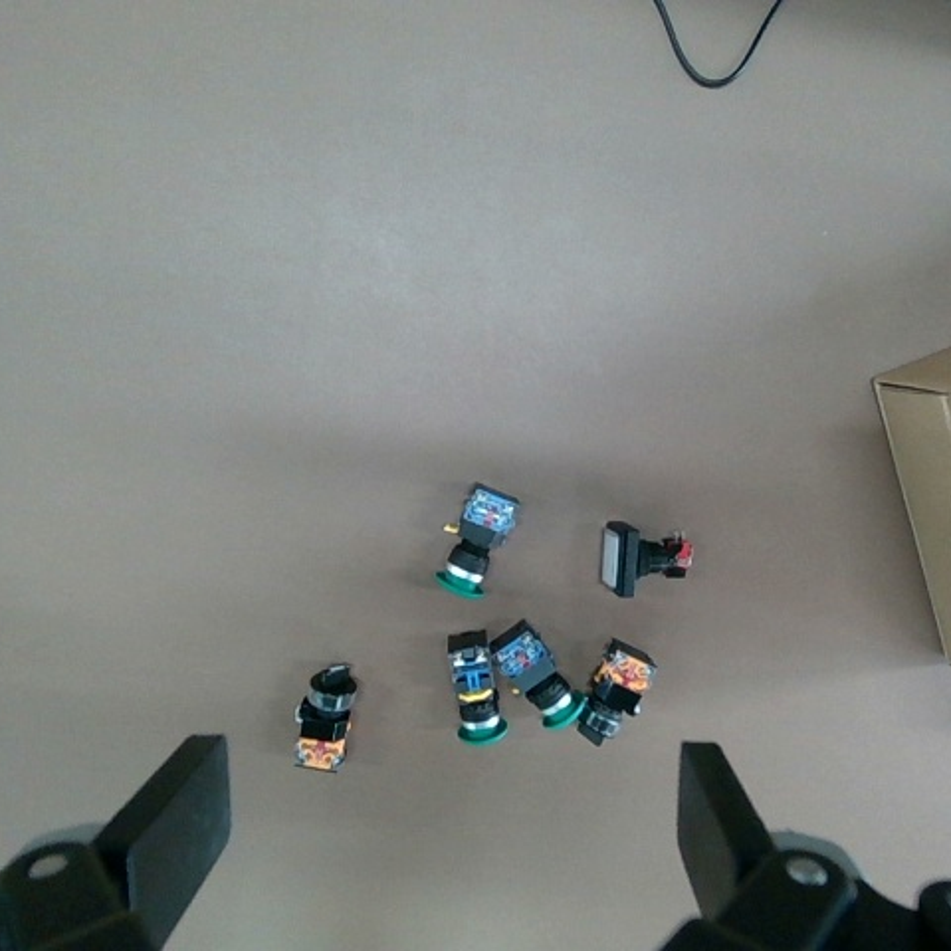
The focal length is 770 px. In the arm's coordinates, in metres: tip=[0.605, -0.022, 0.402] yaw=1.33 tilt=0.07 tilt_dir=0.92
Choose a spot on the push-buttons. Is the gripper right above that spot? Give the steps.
Push-buttons: pixel (508, 633)
Going straight down, the gripper lands at: (455, 481)
Gap right in the picture: about 0.037 m
Gap up in the picture: about -0.117 m
Picture right, in the arm's axes = (cos(yaw), sin(yaw)) = (cos(1.33), sin(1.33)) = (0.238, 0.971)
Picture up, in the arm's axes = (-sin(yaw), cos(yaw)) = (-0.971, 0.238)
Move = gap right * picture right + gap up * picture up = 0.037 * (0.238, 0.971) + (-0.117) * (-0.971, 0.238) = (0.122, 0.008) m
Goal = tip + move = (0.605, -0.022) + (0.122, 0.008) = (0.727, -0.014) m
Length of the move = sqrt(0.122^2 + 0.008^2) = 0.122 m
Lined up (within 0.02 m)? 0.122 >= 0.02, so no
